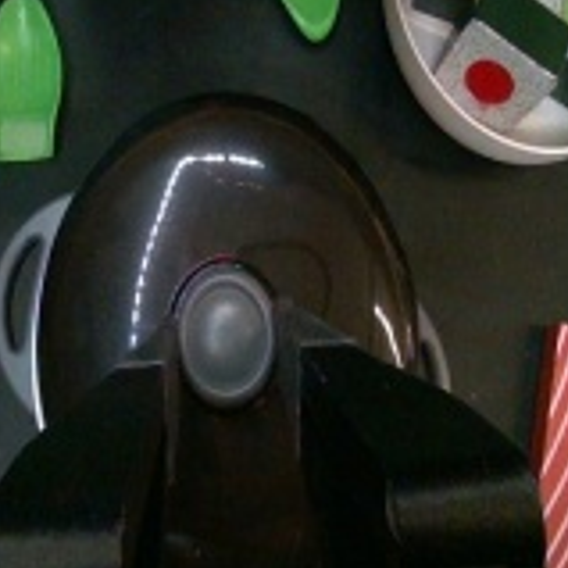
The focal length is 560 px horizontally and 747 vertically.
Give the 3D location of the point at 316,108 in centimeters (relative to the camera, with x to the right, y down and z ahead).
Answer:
(1.3, -5.7, 24.2)

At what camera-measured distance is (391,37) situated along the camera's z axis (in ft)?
0.782

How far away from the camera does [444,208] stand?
24.6 cm

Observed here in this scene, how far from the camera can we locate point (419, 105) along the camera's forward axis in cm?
24.9

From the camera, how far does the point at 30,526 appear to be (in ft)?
0.224

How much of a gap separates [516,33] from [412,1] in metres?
0.050

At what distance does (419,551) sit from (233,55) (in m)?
0.197

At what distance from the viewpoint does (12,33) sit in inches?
8.47

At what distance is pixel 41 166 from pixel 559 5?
22.1 cm

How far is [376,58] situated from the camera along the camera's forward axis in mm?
249

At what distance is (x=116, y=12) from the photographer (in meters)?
0.234

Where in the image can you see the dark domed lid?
(223, 237)

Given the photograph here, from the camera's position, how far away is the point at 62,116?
22.6cm

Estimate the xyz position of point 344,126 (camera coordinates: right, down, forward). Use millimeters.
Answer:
(26, -51, 244)

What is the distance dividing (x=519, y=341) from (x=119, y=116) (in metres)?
0.181
